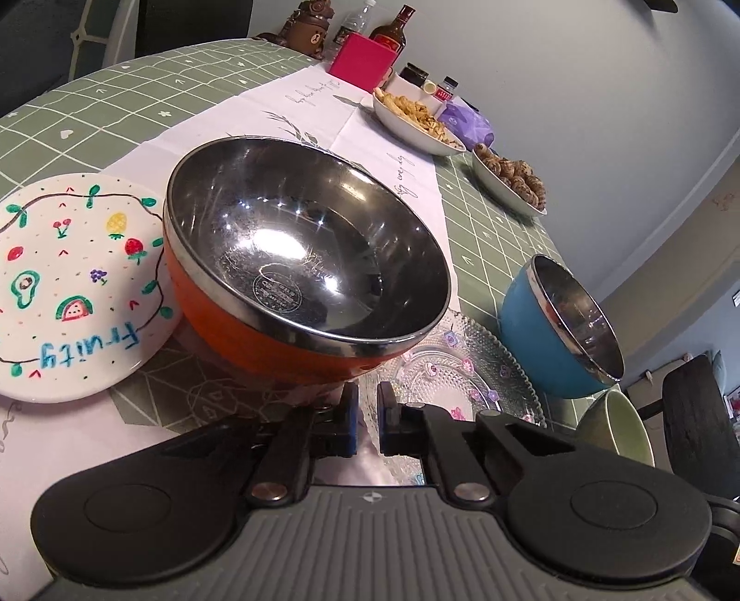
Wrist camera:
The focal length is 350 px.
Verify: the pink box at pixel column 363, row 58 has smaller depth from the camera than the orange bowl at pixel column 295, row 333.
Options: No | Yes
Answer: No
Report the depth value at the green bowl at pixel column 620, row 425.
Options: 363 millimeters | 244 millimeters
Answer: 244 millimeters
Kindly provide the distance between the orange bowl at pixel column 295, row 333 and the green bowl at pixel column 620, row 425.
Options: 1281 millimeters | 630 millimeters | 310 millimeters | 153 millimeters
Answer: 310 millimeters
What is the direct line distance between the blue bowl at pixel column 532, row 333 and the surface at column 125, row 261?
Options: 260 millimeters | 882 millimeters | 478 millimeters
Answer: 260 millimeters
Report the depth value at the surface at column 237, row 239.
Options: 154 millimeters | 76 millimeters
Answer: 154 millimeters
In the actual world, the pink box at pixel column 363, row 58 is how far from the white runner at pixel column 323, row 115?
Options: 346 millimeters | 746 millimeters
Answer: 346 millimeters
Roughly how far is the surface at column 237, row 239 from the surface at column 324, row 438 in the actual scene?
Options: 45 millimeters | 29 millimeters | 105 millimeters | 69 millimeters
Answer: 105 millimeters
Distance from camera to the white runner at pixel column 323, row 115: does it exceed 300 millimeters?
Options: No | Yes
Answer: Yes
